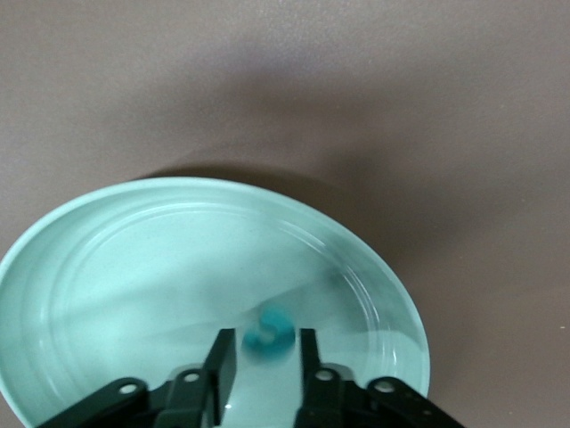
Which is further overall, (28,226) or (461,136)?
(28,226)

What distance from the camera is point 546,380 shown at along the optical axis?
18.0cm

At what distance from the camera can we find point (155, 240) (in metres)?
0.142

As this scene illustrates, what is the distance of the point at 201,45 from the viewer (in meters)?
0.126

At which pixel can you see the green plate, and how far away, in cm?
(134,267), 14.8 cm

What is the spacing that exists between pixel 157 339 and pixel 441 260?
0.140m

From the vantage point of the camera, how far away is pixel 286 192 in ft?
0.479

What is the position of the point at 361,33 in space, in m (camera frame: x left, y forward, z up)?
(-0.026, 0.123, 0.066)

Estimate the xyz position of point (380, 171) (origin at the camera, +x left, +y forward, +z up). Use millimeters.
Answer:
(-38, 142, 19)

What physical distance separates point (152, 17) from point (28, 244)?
100 millimetres

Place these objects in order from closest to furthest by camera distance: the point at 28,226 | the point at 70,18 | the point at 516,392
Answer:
the point at 70,18 < the point at 28,226 < the point at 516,392

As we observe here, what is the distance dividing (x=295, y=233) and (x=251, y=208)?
0.020 m

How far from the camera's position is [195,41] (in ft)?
0.413

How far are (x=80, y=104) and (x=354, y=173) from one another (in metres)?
0.113

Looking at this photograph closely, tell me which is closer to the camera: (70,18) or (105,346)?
(70,18)

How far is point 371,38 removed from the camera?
0.406 ft

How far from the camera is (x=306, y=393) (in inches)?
4.15

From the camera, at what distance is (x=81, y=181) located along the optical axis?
0.148 meters
